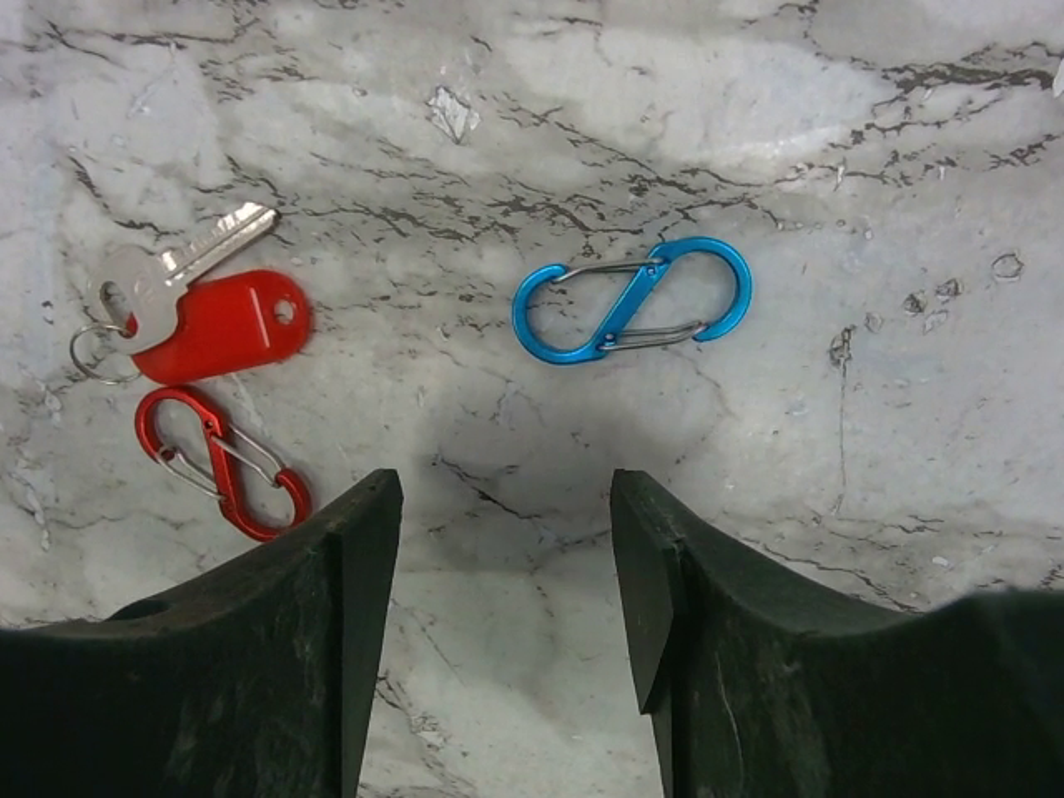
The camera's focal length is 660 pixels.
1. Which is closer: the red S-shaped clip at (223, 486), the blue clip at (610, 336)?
Looks like the blue clip.
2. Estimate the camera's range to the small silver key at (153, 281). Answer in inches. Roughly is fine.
6 in from the camera.
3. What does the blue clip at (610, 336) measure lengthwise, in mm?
It's about 52 mm long.
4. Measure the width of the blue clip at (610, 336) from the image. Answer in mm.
19 mm or so.
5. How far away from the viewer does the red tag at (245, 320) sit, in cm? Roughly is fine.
Roughly 15 cm.
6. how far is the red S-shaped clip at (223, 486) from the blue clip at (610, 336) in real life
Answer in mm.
I get 106 mm.
